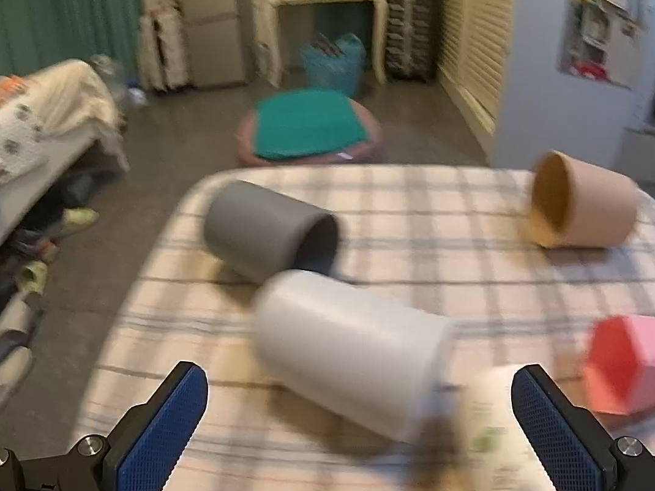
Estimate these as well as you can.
Tell me how wide the light grey cup near <264, 231> is. 6.5 centimetres.
Next: overall length of the light grey cup near <264, 231>. 10.6 centimetres.
Out of the teal cushion near <298, 123> and the tan cup near <584, 204>, which one is the farther away? The teal cushion.
